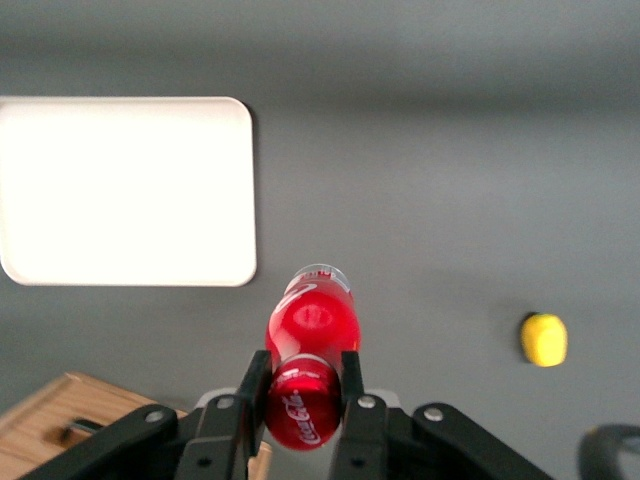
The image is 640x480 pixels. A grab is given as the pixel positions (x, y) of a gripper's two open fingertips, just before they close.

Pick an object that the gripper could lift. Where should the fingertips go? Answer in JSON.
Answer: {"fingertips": [[509, 340], [566, 334]]}

